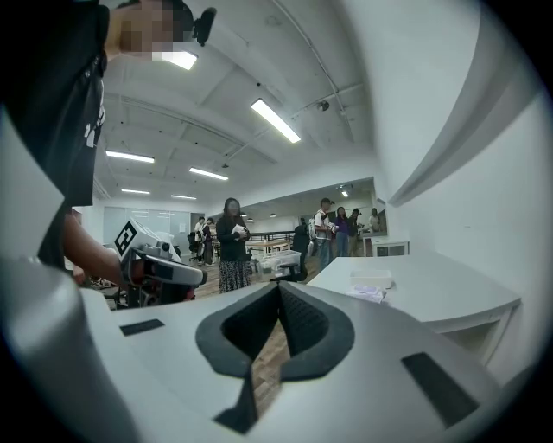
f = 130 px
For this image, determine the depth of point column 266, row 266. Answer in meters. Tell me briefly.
It's 1.69 m away.
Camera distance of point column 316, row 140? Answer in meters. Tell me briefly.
That's 2.82 m.
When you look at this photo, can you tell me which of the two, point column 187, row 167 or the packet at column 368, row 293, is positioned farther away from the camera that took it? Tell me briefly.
The more distant is point column 187, row 167.
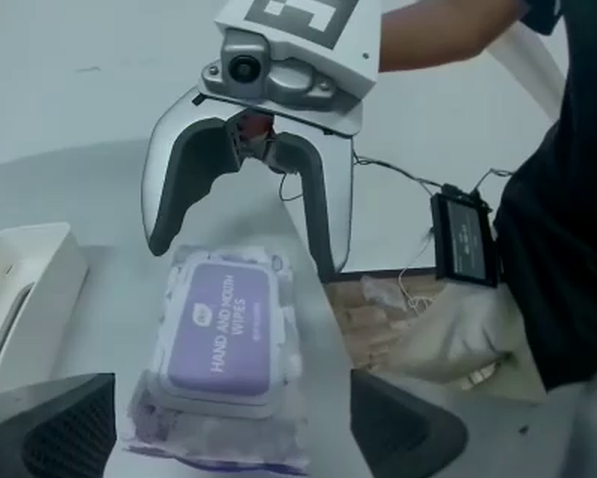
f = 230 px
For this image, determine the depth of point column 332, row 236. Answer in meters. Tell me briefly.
It's 0.13 m away.
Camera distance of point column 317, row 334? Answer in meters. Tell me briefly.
That's 0.21 m.
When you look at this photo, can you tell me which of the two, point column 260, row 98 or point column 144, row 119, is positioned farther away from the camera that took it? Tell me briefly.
The more distant is point column 144, row 119.
